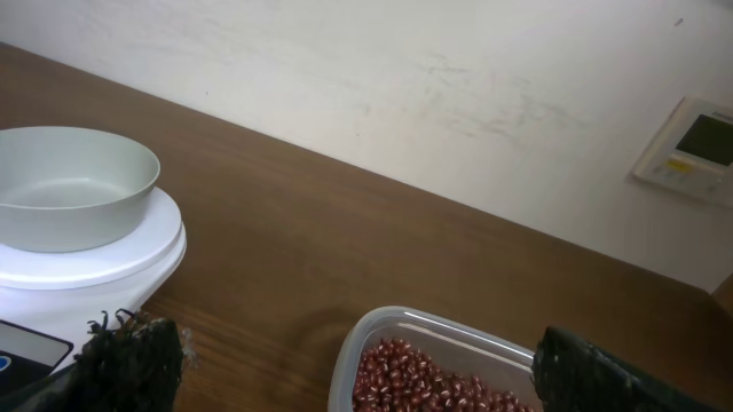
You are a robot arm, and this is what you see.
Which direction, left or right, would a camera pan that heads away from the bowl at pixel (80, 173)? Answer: right
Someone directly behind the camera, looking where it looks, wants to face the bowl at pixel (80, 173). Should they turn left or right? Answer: left
